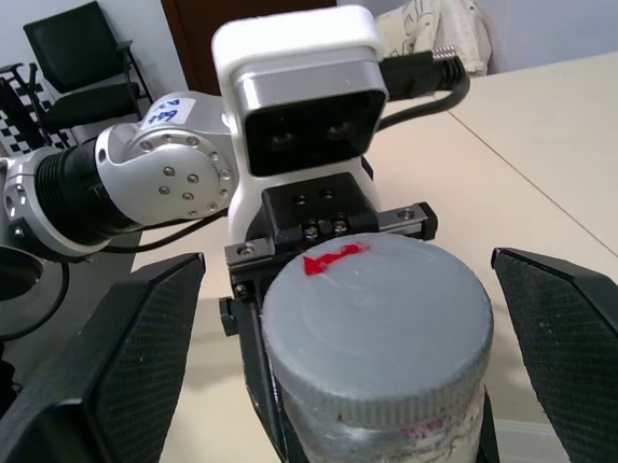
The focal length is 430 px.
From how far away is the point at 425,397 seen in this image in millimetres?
69

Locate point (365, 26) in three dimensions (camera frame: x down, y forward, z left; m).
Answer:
(-0.053, 0.109, -0.015)

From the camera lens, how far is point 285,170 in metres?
0.138

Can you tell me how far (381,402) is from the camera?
6.8cm

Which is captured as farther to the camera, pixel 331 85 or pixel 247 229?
pixel 247 229

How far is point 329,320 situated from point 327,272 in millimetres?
12

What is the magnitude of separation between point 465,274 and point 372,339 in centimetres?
2.8

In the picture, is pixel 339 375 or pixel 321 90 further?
pixel 321 90

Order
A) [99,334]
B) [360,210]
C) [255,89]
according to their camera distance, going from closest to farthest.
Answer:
[99,334]
[255,89]
[360,210]

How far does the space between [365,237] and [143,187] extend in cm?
15.2

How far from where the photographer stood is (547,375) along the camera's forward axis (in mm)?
78

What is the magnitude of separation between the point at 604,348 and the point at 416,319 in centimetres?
3.0

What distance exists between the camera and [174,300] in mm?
81

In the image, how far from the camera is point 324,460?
3.31 inches

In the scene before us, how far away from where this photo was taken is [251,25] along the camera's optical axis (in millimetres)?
106

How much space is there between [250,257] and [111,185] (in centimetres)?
11.3

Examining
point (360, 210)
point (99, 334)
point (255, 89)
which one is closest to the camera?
point (99, 334)

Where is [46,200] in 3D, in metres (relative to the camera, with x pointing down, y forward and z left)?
(-0.016, 0.226, 0.139)

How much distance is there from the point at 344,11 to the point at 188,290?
0.264 feet

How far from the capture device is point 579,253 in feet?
1.106

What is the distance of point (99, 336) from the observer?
64 millimetres

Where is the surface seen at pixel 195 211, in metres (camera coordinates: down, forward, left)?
(-0.011, 0.232, 0.061)
